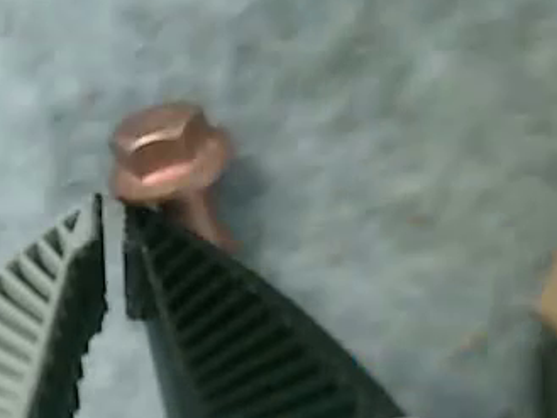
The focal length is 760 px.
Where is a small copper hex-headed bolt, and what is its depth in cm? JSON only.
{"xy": [168, 149], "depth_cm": 10.7}
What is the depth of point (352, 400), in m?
0.083
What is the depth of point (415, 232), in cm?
12.6
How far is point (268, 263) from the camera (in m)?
0.125
